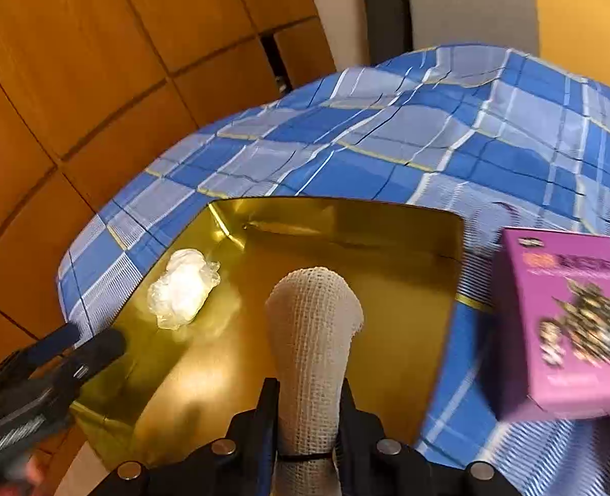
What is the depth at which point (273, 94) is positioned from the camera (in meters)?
1.08

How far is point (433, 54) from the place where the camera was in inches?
23.00

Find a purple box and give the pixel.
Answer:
(573, 326)

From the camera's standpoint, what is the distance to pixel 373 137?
433mm

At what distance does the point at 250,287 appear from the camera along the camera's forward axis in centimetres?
29.9

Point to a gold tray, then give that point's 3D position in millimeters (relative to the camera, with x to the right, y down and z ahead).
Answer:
(360,234), at (51, -13, 285)

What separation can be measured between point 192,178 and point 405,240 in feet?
1.39

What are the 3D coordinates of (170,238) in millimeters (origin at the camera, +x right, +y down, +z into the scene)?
(-193, -19, 418)

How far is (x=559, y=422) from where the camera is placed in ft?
0.42

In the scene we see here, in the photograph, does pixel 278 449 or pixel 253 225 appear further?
pixel 253 225

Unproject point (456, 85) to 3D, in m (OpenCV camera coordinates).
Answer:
(0.283, -0.325, 0.486)

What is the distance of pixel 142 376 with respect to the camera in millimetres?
260

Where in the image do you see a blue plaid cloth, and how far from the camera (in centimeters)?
[412,117], 44.4 centimeters

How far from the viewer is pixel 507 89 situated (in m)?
0.40

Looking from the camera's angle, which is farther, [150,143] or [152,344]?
[150,143]

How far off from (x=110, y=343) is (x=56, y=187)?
72.1 cm

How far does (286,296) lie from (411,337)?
0.15 m

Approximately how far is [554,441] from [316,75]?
1.38 m

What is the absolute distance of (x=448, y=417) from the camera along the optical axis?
0.537 feet
